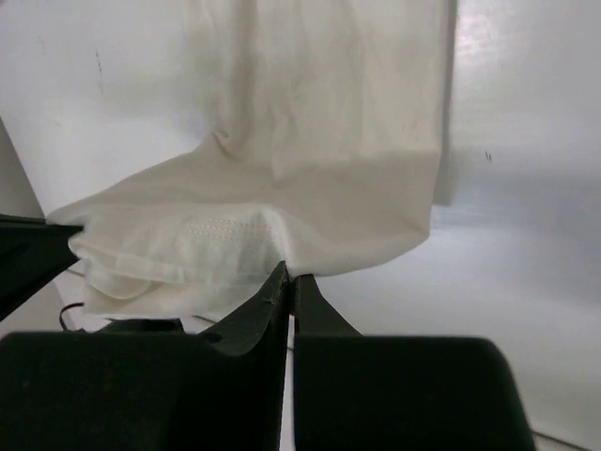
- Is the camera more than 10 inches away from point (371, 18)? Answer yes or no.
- no
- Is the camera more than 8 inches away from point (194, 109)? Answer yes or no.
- yes
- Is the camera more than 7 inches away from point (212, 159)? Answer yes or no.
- yes
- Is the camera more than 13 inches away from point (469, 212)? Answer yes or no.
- no
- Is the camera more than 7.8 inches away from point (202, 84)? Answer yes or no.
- yes
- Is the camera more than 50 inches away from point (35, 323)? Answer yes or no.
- no
